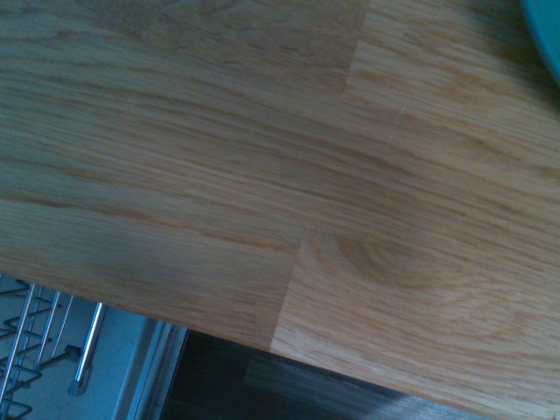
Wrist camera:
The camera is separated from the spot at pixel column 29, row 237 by 203 mm.
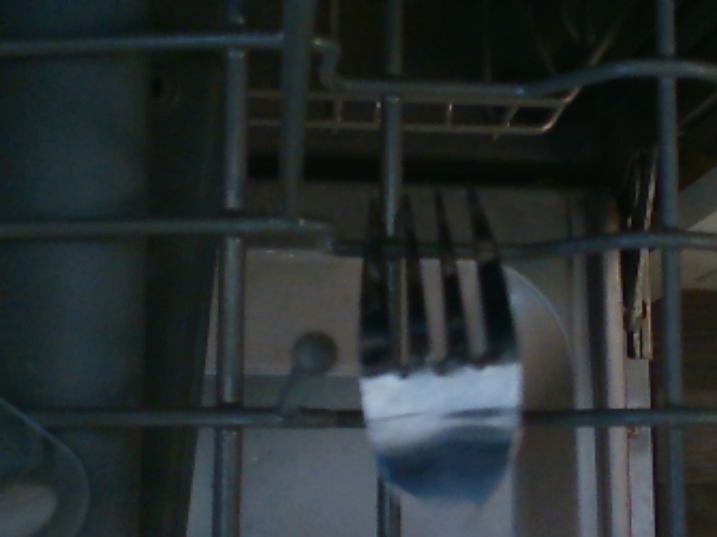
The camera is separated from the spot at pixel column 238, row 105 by 220 mm.
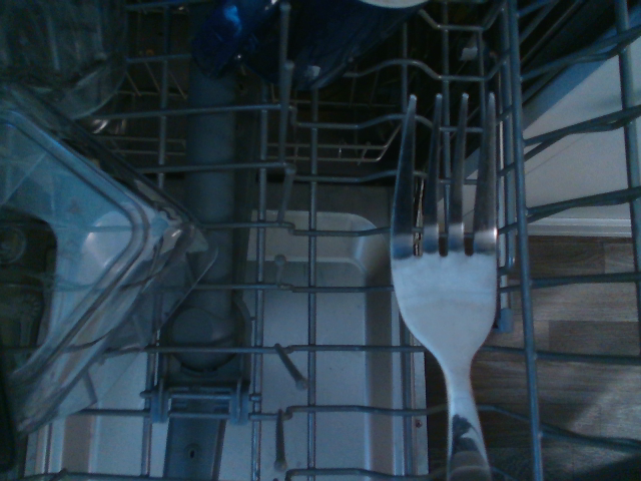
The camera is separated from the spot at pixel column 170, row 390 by 305 mm.
